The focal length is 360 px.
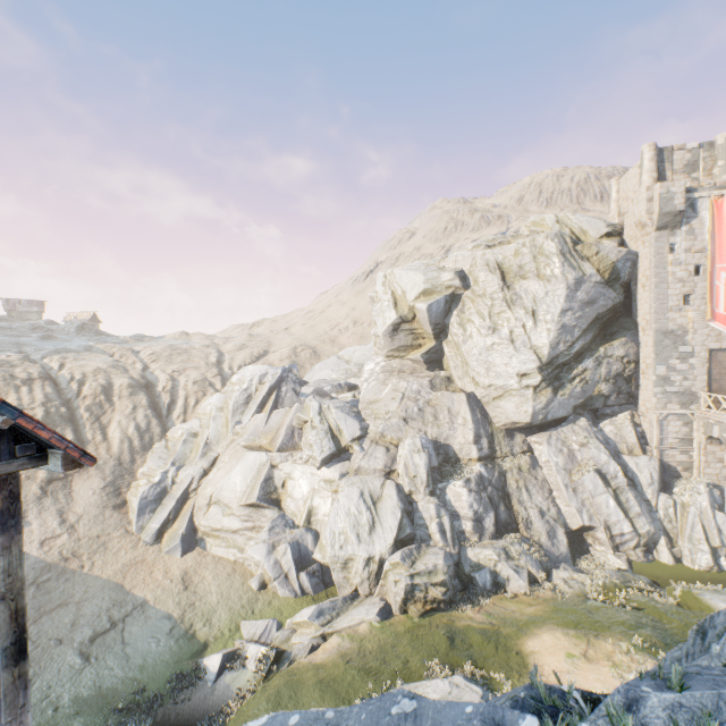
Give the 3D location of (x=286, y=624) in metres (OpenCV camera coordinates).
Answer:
(-3.74, 12.76, 17.72)

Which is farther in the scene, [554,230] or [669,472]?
[554,230]

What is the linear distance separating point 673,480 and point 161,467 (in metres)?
36.5

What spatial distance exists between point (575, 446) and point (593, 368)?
569cm

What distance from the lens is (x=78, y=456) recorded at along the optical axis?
402 cm

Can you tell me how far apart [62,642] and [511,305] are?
31783mm

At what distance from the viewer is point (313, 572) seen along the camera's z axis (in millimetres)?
20750

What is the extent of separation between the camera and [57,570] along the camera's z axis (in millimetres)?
20234

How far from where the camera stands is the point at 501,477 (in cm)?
2430

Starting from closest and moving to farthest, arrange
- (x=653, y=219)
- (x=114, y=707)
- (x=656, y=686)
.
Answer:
(x=656, y=686)
(x=114, y=707)
(x=653, y=219)

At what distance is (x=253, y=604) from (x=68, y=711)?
7.73 meters

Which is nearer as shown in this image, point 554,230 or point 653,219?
point 653,219

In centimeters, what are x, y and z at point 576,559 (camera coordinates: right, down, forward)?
(1264, 1163, 2145)

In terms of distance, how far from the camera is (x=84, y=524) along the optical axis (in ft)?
76.4

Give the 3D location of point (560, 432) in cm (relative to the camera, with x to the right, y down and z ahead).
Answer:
(1372, 483, 2516)

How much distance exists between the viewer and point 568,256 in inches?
1033

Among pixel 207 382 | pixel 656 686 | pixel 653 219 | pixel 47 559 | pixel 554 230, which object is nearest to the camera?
pixel 656 686

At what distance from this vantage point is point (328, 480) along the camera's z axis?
25.2 meters

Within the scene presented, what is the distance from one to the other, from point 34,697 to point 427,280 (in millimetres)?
31952

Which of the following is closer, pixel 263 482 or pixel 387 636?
pixel 387 636

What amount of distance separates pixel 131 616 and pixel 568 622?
20.7 m

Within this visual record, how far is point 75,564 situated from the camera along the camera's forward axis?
68.0 feet

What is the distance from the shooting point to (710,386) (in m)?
23.6
